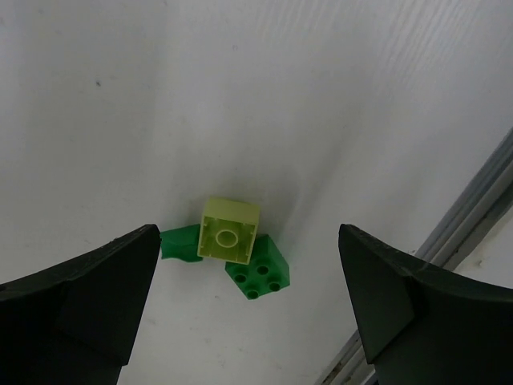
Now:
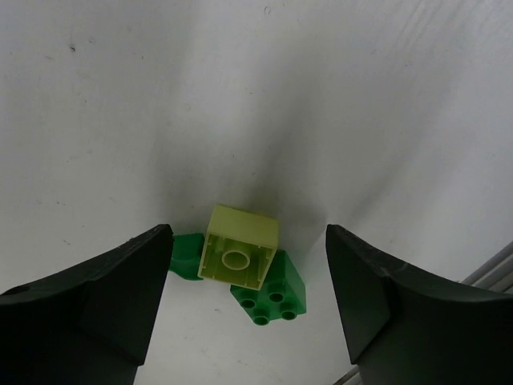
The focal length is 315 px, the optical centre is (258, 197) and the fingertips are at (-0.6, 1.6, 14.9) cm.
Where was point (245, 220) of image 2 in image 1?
[232, 205]
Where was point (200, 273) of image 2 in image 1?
[199, 252]
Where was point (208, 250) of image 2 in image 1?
[204, 231]
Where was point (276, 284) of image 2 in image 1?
[262, 259]
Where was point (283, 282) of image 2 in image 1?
[267, 256]
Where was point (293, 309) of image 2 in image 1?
[278, 280]
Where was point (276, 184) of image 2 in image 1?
[254, 176]
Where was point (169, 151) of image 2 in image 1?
[169, 156]
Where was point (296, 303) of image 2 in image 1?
[280, 275]
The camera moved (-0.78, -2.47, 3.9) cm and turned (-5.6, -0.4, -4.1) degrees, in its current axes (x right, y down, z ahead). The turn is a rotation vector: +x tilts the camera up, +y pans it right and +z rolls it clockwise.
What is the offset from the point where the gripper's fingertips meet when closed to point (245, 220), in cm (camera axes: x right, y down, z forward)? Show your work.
In image 1: (232, 205)
Lens distortion: small
Corrected for the turn = (232, 205) rotated by (5.6, 0.4, 4.1) degrees = (235, 172)
Parallax in y = 172 - 220 = -48 px
Pixels from centre = 172 - 197 = -25 px
Depth = (focal length * move down - pixels from centre * move ahead) / parallax = (315 * (-2.47) - (-25) * 3.9) / (-48) = (-778.05 - (-97.5)) / (-48) = -680.55 / (-48) = 14.2 cm
Right of the camera = (x - centre x) * depth / focal length = (245 - 258) * 14.2 / 315 = -0.6 cm
Down from the camera = (y - centre y) * depth / focal length = (220 - 197) * 14.2 / 315 = 1.0 cm
From the fingertips = (right, down, depth) - fingertips = (-0.6, 1.0, 14.2) - (-0.6, 1.6, 14.9) = (0.0, -0.6, -0.7) cm
Is that point where the fingertips would close? yes
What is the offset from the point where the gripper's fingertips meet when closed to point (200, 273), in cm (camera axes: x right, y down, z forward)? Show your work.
In image 1: (199, 252)
Lens distortion: small
Corrected for the turn = (199, 252) rotated by (5.6, 0.4, 4.1) degrees = (199, 216)
Parallax in y = 216 - 273 = -57 px
Pixels from centre = 216 - 197 = 19 px
Depth = (focal length * move down - pixels from centre * move ahead) / parallax = (315 * (-2.47) - 19 * 3.9) / (-57) = (-778.05 - 74.1) / (-57) = -852.15 / (-57) = 14.9 cm
Right of the camera = (x - centre x) * depth / focal length = (200 - 258) * 14.9 / 315 = -2.7 cm
Down from the camera = (y - centre y) * depth / focal length = (273 - 197) * 14.9 / 315 = 3.6 cm
From the fingertips = (right, down, depth) - fingertips = (-2.7, 3.6, 14.9) - (-0.6, 1.6, 14.9) = (-2.1, 2.0, 0.0) cm
Is that point where the fingertips would close? maybe
